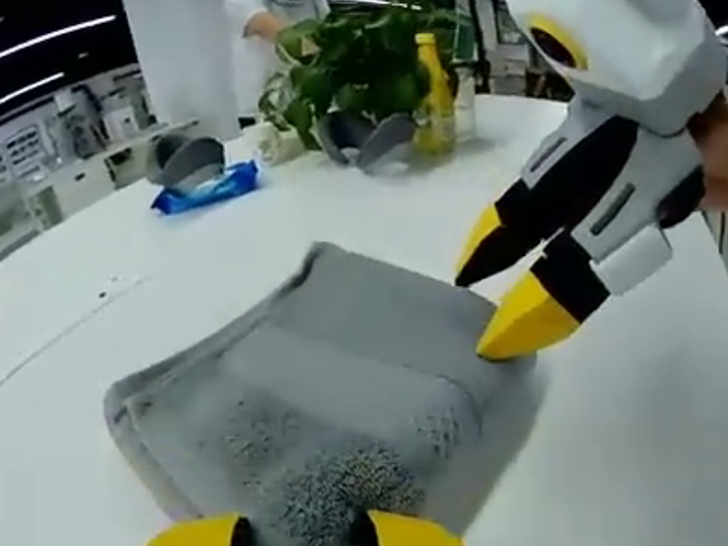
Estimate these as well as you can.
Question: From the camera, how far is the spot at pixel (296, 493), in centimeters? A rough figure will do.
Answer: 12

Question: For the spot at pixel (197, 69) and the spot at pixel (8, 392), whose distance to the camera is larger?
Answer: spot at pixel (197, 69)

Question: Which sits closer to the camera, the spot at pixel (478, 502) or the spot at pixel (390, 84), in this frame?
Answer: spot at pixel (478, 502)

